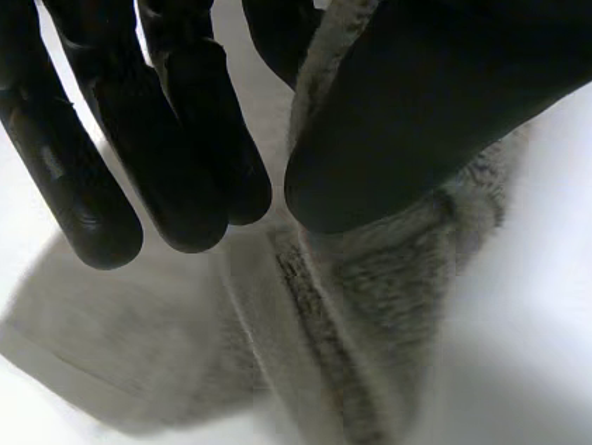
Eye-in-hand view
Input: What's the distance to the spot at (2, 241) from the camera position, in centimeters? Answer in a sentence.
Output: In this image, the depth of the spot at (2, 241) is roughly 45.2 centimeters.
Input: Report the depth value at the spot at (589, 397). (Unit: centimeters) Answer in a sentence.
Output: The z-distance from the camera to the spot at (589, 397) is 23.0 centimeters.
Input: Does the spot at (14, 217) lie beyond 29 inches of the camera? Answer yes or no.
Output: no
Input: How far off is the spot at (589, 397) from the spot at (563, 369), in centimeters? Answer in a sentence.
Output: The direct distance between the spot at (563, 369) and the spot at (589, 397) works out to 1.4 centimeters.
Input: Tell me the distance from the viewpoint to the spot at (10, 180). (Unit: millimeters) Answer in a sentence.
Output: The spot at (10, 180) lies at roughly 499 millimeters from the camera.
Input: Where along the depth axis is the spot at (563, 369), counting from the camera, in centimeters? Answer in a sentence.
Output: Along the camera's viewing axis, the spot at (563, 369) is 23.9 centimeters out.
